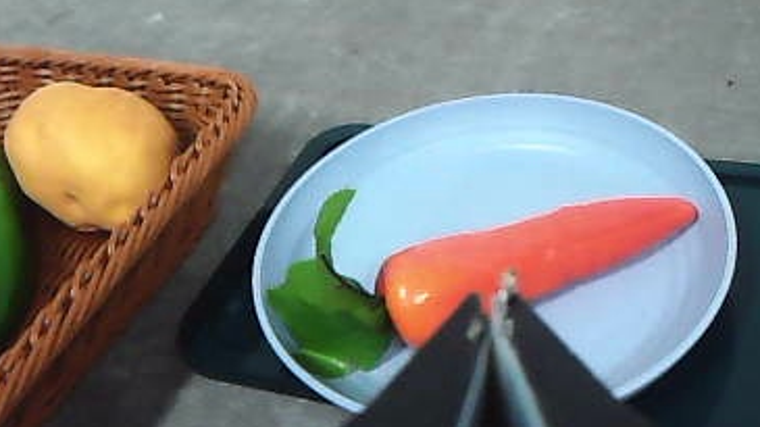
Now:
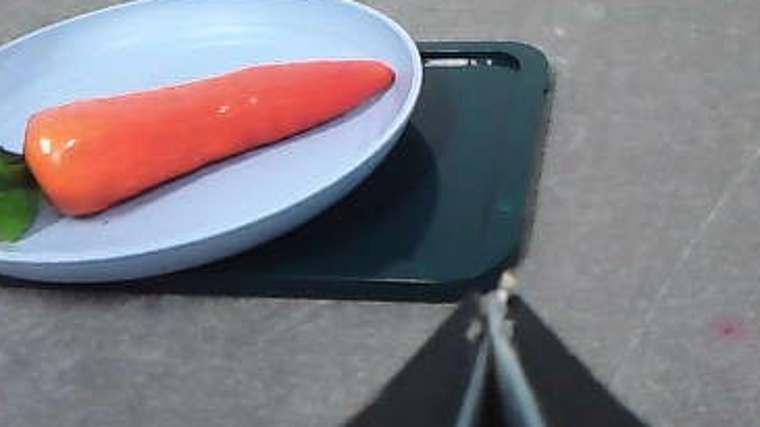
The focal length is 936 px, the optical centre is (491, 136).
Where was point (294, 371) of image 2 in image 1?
out of view
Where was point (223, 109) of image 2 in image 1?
[550, 253]
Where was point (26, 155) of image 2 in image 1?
[383, 299]
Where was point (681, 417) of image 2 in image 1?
out of view
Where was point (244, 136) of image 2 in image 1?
[564, 278]
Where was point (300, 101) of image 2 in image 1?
[615, 243]
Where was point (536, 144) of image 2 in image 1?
out of view
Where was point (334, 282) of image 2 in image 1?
out of view
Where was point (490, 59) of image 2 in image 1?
out of view
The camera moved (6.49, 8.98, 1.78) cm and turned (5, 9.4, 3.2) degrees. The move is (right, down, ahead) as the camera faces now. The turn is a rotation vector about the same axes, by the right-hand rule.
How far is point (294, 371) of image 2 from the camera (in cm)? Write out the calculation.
Same point in image 1: out of view, so can't triangulate
Depth ≈ 28.3 cm
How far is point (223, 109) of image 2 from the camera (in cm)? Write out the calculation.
Same point in image 1: (550, 253)
Lens distortion: small
Corrected for the turn = (550, 253) rotated by (-5, -9.4, -3.2) degrees = (405, 338)
Parallax in y = 338 − 109 = 229 px
Pixels from centre = 338 − 136 = 202 px
Depth = (focal length × move down − pixels from centre × move ahead) ÷ parallax = (936 × 8.98 − 202 × 1.78) ÷ 229 = (8405.28 − 359.56) ÷ 229 = 8045.72 ÷ 229 = 35.1 cm
